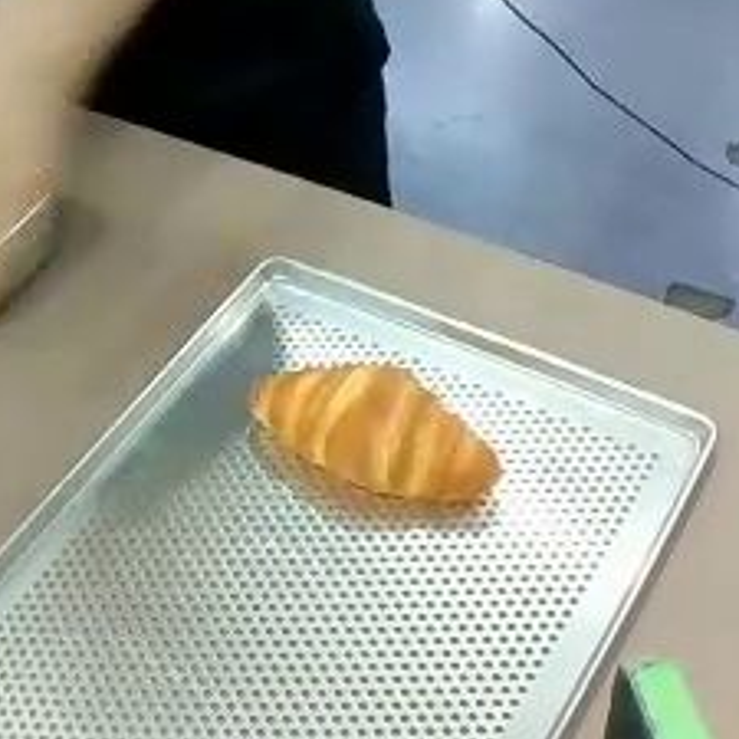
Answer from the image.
- After setting the jaws for the perforated metal tray at pixel (261,701) and then reaching for the croissant, is the jaw gap too wide or too narrow?
Options: too wide | too narrow
- too wide
- If both were moved onto an empty tray, which would take up more of its surface, the croissant or the perforated metal tray at pixel (261,701)?
Options: the perforated metal tray | the croissant
- the perforated metal tray
